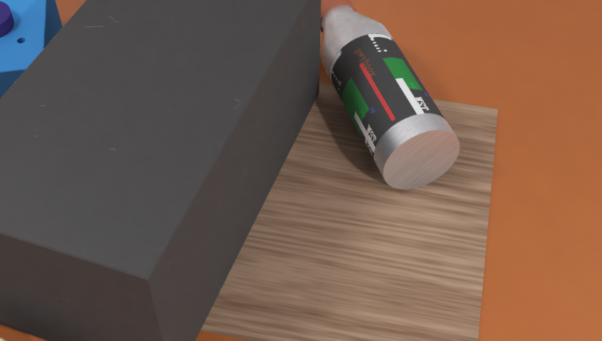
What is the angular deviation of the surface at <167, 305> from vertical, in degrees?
0
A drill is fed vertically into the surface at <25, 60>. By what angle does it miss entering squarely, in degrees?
0
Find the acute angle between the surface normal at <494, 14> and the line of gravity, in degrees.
0
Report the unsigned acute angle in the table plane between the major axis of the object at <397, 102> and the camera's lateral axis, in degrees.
71
